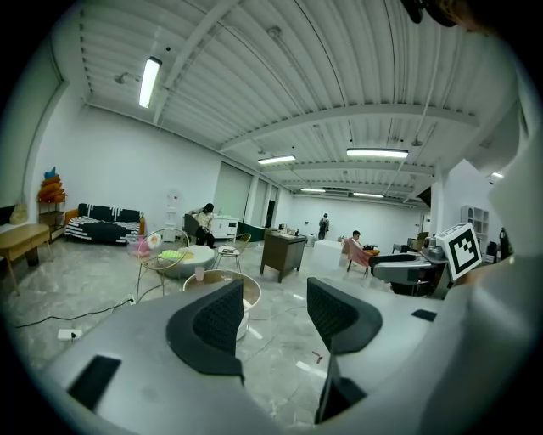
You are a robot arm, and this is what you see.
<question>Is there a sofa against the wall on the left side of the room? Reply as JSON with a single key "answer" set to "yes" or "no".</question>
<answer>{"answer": "yes"}</answer>
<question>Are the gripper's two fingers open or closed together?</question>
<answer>Open</answer>
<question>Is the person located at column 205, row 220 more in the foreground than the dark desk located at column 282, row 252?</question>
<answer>nope</answer>
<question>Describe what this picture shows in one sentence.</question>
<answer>A wide-angle view past a gripper's two dark fingers shows a large white room with a shiny grey floor, scattered furniture and a few people in the background.</answer>
